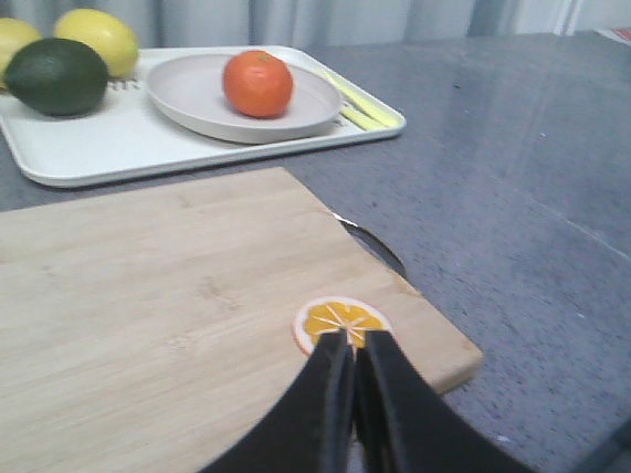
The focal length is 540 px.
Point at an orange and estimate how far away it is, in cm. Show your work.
Location: (259, 83)
Edge pixels: (222, 83), (293, 83)
Size in pixels = 293 - 222 = 71 px
Actual size ~ 7.0 cm
Distance = focal length * actual size / size in pixels = 540 * 7.0 / 71 = 53.2 cm
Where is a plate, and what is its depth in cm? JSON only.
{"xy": [185, 91], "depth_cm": 59.2}
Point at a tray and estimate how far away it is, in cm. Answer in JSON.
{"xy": [126, 140], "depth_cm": 48.6}
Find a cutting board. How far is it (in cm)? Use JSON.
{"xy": [150, 301], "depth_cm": 31.1}
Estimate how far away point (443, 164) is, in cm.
56.1
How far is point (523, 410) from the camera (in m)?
0.309
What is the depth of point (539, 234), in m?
0.472
